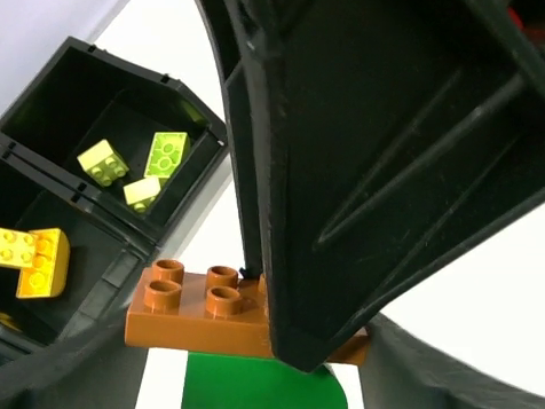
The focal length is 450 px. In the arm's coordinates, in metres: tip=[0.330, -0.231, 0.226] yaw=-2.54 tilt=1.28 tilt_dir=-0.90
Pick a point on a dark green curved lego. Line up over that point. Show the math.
Dark green curved lego: pixel (260, 387)
Where the gripper would land: (249, 313)
Gap right in the image ≈ 0.009 m
Gap up in the image ≈ -0.026 m
Image right, in the arm's axes = (cos(yaw), sin(yaw)) = (cos(-2.54), sin(-2.54)) = (-0.824, -0.566)
Image up, in the arm's axes = (-sin(yaw), cos(yaw)) = (0.566, -0.824)
Move = gap right * image right + gap up * image up = 0.009 * (-0.824, -0.566) + (-0.026) * (0.566, -0.824) = (-0.022, 0.016) m
New position = tip + move = (0.330, -0.231) + (-0.022, 0.016) = (0.308, -0.215) m
Distance to move = sqrt((-0.022)^2 + 0.016^2) = 0.027 m
Lined up to begin with (within 0.02 m)? 0.027 >= 0.02, so no
